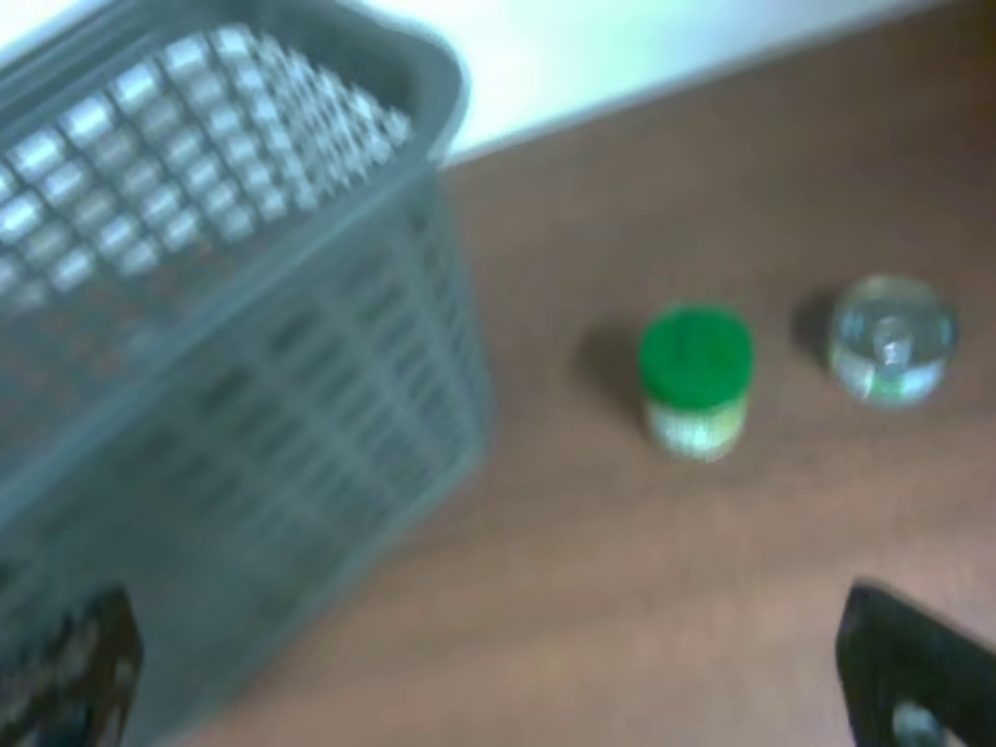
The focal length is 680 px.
State the distance between the gripper fingertips and the green-lidded jar near (696, 351). Measure in cm. Roughly is fine. Digits only.
33
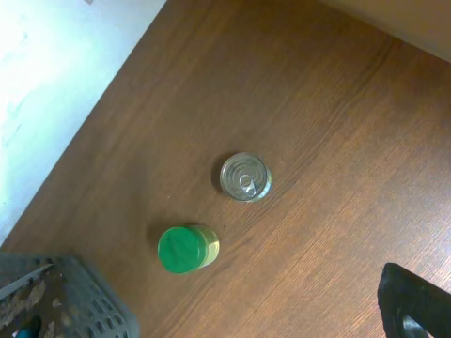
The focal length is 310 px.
State the distance between the gripper fingertips and the green-lidded jar near (190, 244). Measure in cm. Roughly is fine. Digits only.
34
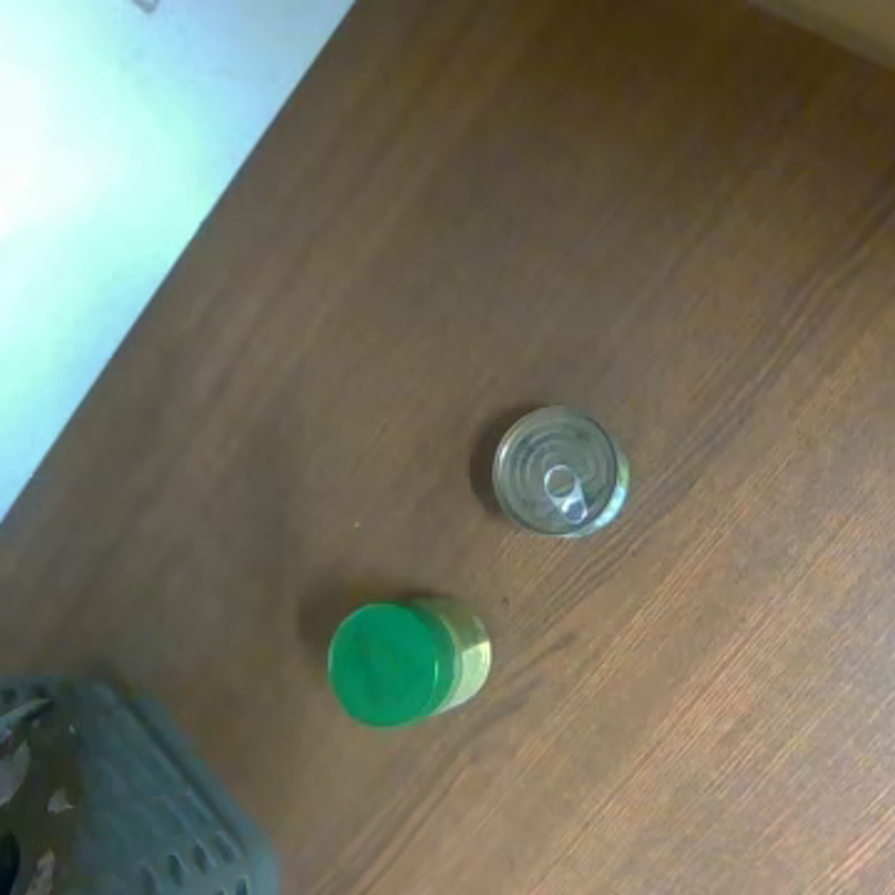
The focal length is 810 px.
State the distance between the gripper fingertips and the green-lidded jar near (413, 650). Measure in cm. Roughly is fine. Digits only.
34
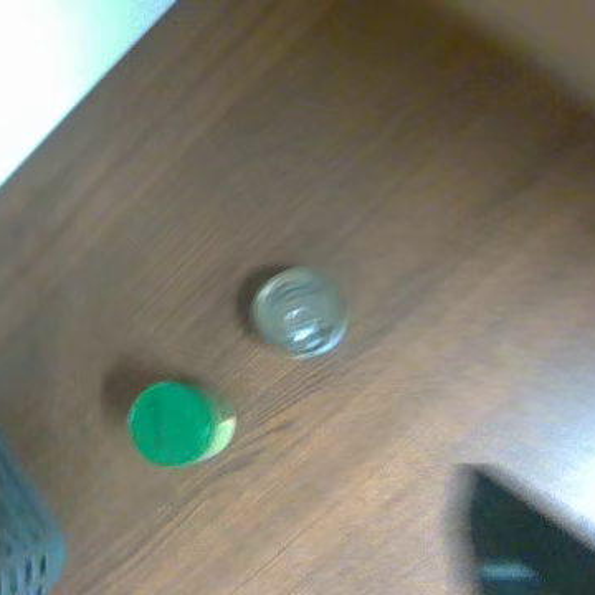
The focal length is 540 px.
State the distance between the gripper fingertips and the green-lidded jar near (179, 422). Measure in cm. Roughly is fine. Digits only.
33
